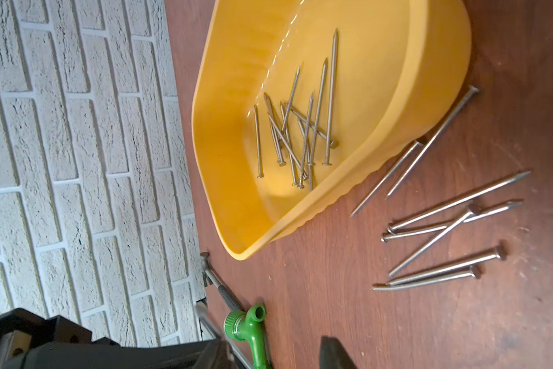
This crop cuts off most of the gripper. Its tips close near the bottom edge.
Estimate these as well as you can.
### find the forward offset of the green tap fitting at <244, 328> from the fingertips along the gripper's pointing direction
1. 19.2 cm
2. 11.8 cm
1

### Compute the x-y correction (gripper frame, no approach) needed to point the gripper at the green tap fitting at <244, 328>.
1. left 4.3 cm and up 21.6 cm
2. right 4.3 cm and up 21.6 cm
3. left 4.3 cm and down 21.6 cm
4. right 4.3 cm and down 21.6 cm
3

